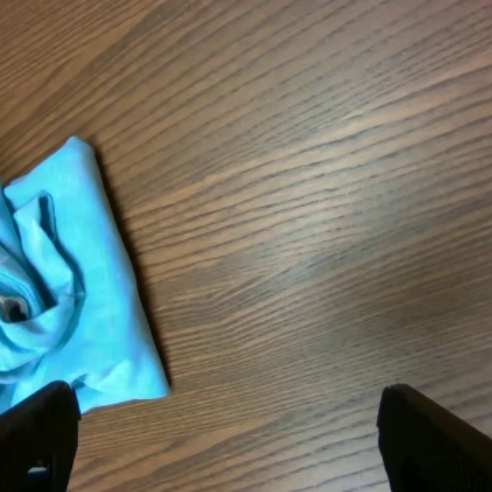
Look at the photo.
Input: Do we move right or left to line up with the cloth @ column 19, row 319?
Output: left
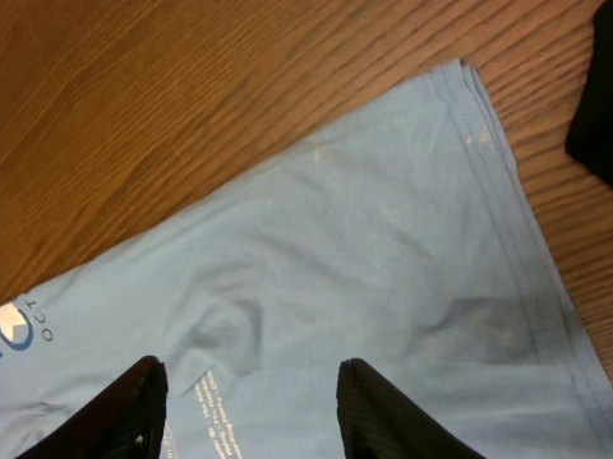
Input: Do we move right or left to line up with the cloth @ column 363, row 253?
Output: right
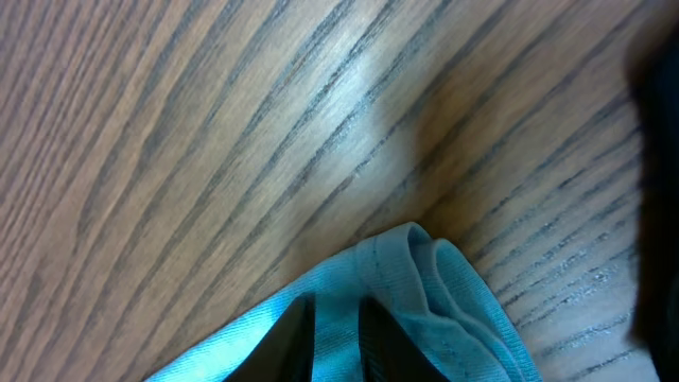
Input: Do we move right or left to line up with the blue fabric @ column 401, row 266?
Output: right
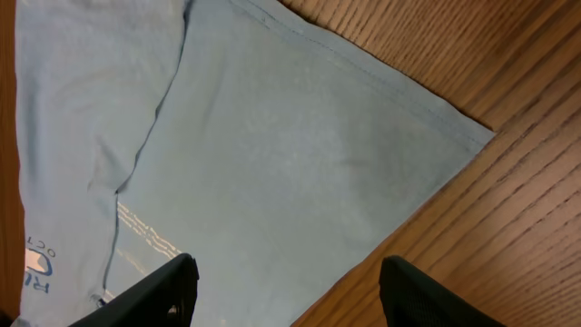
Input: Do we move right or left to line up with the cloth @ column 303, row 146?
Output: right
